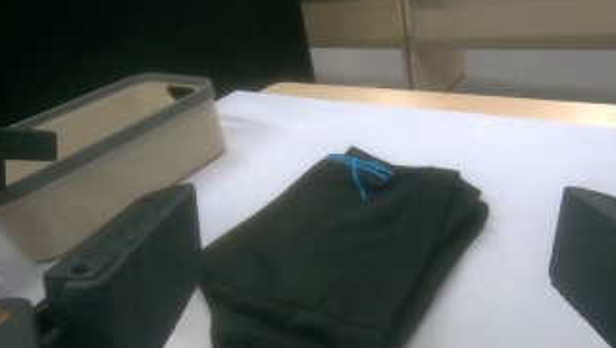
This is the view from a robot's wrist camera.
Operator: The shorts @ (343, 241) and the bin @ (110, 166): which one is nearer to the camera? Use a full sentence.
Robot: Depth-wise, of the shorts @ (343, 241) and the bin @ (110, 166), the nearer is the shorts.
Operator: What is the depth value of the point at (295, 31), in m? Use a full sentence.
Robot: The point at (295, 31) lies at roughly 1.356 m from the camera.
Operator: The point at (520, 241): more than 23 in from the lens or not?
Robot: No
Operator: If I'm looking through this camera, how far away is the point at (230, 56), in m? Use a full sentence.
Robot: The point at (230, 56) lies at roughly 1.171 m from the camera.
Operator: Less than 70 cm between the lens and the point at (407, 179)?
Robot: Yes
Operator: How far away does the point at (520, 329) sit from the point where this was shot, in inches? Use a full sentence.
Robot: The z-distance from the camera to the point at (520, 329) is 9.5 in.
